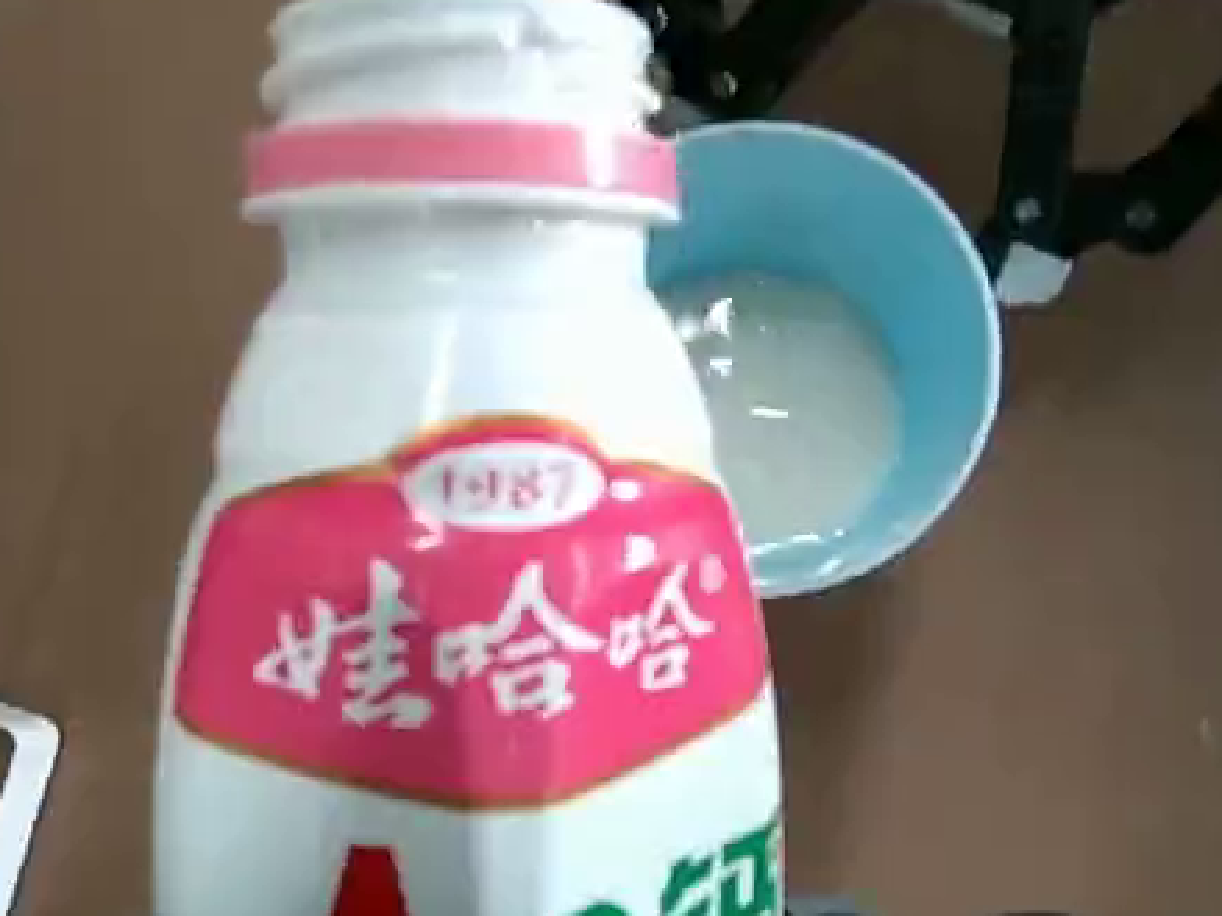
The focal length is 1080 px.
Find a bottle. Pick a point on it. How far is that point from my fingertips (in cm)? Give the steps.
Where the fingertips would meet: at (535, 831), depth ≈ 15.6 cm
Bottle: at (474, 716), depth ≈ 8.2 cm
Forward = object depth - fingertip depth = 8.2 - 15.6 = -7.4 cm
Right of the fingertips ≈ -0.1 cm
Down from the fingertips ≈ -3.3 cm
Straight-line distance = sqrt(forward^2 + right^2 + down^2) = sqrt((-7.4)^2 + (-0.1)^2 + (-3.3)^2) = 8.1 cm
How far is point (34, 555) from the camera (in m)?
0.270
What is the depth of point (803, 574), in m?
0.170
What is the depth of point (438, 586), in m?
0.082
